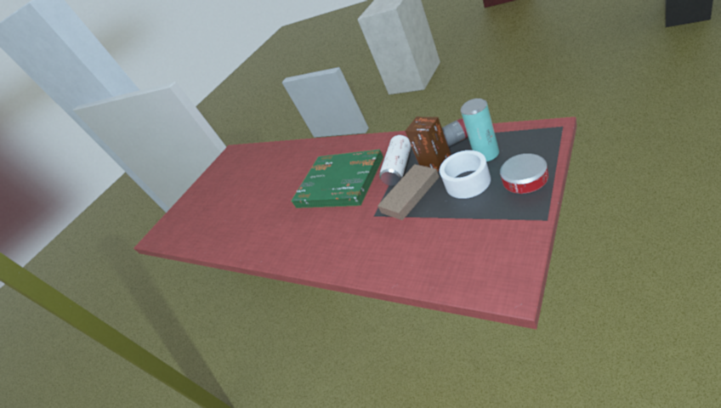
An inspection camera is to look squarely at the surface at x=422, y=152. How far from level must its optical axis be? 0°.
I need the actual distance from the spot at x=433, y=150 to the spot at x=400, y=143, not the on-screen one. 0.120 m.
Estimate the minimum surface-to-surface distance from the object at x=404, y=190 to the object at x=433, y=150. 0.010 m.
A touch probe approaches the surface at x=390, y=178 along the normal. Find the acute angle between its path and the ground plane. 0°.
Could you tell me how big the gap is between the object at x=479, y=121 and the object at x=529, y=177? 0.055 m.
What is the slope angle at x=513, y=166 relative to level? 0°.
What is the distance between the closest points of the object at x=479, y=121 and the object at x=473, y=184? 0.015 m.
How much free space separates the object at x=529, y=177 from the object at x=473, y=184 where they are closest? 0.026 m.
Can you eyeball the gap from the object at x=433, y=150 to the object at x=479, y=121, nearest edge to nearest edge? 0.056 m.
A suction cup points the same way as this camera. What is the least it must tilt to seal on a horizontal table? 53°.
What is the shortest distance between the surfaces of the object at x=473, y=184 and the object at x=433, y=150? 0.032 m.
